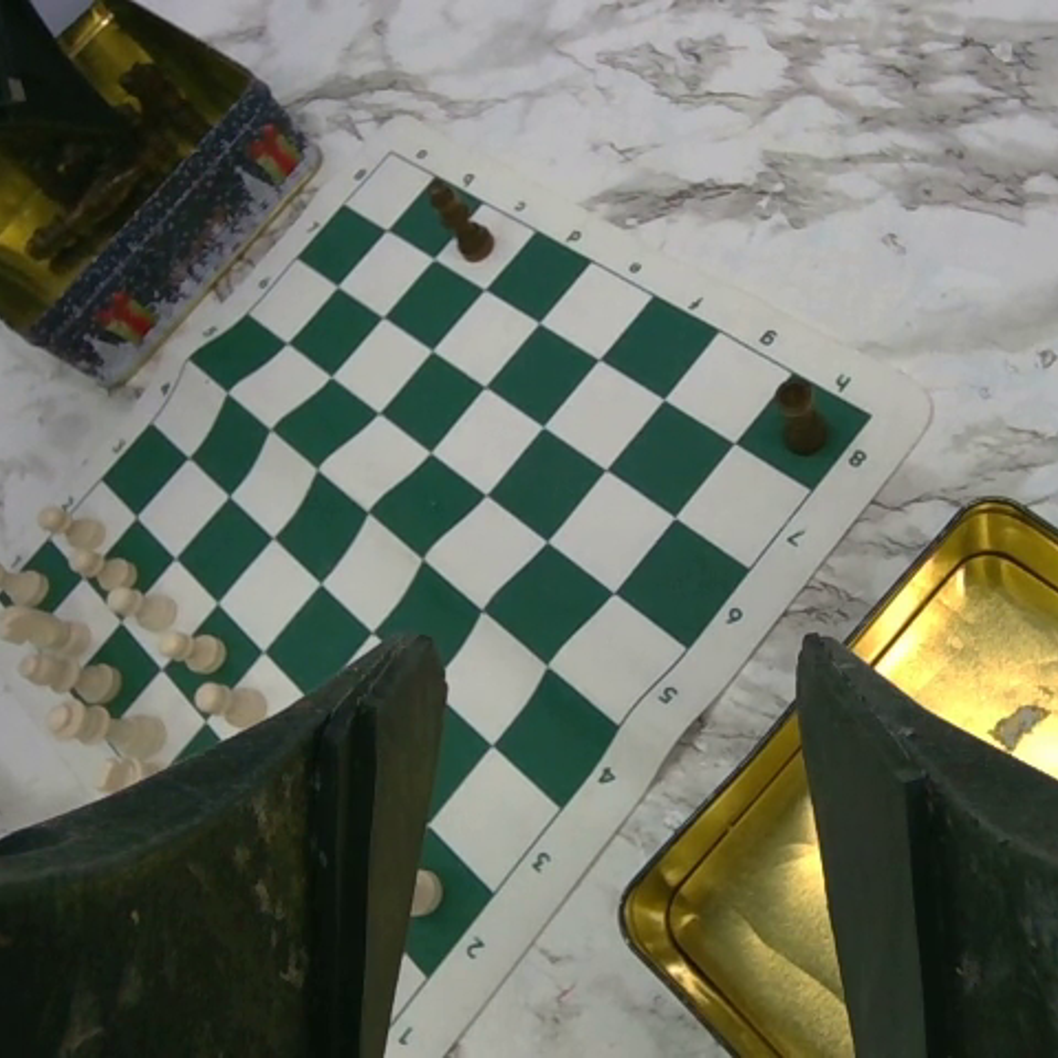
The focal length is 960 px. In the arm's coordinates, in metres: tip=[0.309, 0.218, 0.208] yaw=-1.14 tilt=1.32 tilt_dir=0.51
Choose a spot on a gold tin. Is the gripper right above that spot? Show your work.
Gold tin: at (1017, 633)
Going straight down, the gripper lands at: (802, 827)
Gap right in the image ≈ 0.076 m
Gap up in the image ≈ 0.057 m
Image right, in the arm's axes = (cos(yaw), sin(yaw)) = (cos(-1.14), sin(-1.14)) = (0.418, -0.909)
Image up, in the arm's axes = (-sin(yaw), cos(yaw)) = (0.909, 0.418)
Move = gap right × image right + gap up × image up = 0.076 × (0.418, -0.909) + 0.057 × (0.909, 0.418) = (0.084, -0.045) m
Goal = tip + move = (0.309, 0.218) + (0.084, -0.045) = (0.393, 0.173) m
Length of the move = √(0.084² + (-0.045)²) = 0.095 m
Lined up (within 0.02 m)? 0.095 ≥ 0.02, so no
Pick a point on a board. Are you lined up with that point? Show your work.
Board: at (446, 450)
Going straight down, the gripper lands at: (802, 827)
Gap right in the image ≈ -0.140 m
Gap up in the image ≈ 0.161 m
Image right, in the arm's axes = (cos(yaw), sin(yaw)) = (cos(-1.14), sin(-1.14)) = (0.418, -0.909)
Image up, in the arm's axes = (-sin(yaw), cos(yaw)) = (0.909, 0.418)
Move = gap right × image right + gap up × image up = -0.140 × (0.418, -0.909) + 0.161 × (0.909, 0.418) = (0.088, 0.195) m
Goal = tip + move = (0.309, 0.218) + (0.088, 0.195) = (0.397, 0.413) m
Length of the move = √(0.088² + 0.195²) = 0.214 m
Lined up (within 0.02 m)? 0.214 ≥ 0.02, so no
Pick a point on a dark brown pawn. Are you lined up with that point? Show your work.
Dark brown pawn: at (470, 236)
Going straight down, the gripper lands at: (802, 827)
Gap right in the image ≈ -0.129 m
Gap up in the image ≈ 0.263 m
Image right, in the arm's axes = (cos(yaw), sin(yaw)) = (cos(-1.14), sin(-1.14)) = (0.418, -0.909)
Image up, in the arm's axes = (-sin(yaw), cos(yaw)) = (0.909, 0.418)
Move = gap right × image right + gap up × image up = -0.129 × (0.418, -0.909) + 0.263 × (0.909, 0.418) = (0.185, 0.227) m
Goal = tip + move = (0.309, 0.218) + (0.185, 0.227) = (0.494, 0.445) m
Length of the move = √(0.185² + 0.227²) = 0.293 m
Lined up (within 0.02 m)? 0.293 ≥ 0.02, so no
